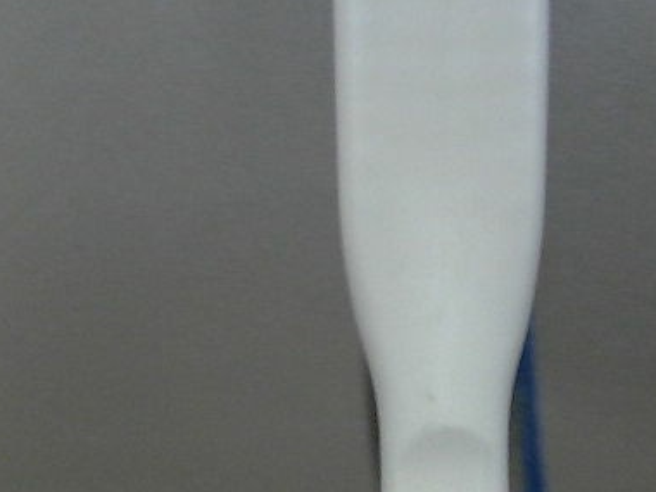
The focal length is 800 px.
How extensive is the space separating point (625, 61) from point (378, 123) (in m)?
0.108

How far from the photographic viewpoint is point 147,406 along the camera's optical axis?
0.237m

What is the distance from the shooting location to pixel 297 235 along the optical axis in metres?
0.227

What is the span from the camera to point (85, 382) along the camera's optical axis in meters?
0.242

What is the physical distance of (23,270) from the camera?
0.248m

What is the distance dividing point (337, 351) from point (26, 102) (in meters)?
0.122

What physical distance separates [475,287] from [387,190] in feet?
0.068

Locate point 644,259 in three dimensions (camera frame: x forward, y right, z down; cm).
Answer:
(20.3, 8.2, 0.4)

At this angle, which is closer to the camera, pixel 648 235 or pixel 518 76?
pixel 518 76

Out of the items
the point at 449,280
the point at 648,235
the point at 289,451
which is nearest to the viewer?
the point at 449,280

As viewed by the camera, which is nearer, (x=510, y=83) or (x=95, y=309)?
(x=510, y=83)

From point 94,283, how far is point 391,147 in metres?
0.143

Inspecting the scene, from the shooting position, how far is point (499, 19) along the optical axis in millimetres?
127

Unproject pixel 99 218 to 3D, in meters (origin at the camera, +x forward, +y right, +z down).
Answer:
(0.242, -0.068, -0.008)

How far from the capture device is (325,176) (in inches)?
8.86

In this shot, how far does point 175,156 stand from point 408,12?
0.124m

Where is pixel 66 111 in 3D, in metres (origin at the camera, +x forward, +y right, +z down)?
(0.246, -0.078, -0.040)

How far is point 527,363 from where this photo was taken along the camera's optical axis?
20.9 cm

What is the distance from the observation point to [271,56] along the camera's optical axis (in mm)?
230

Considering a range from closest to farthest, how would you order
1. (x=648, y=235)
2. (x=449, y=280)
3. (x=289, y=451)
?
(x=449, y=280), (x=648, y=235), (x=289, y=451)

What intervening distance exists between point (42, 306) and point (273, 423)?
8.0 cm

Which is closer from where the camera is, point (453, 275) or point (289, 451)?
point (453, 275)

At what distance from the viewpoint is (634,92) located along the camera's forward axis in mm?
205
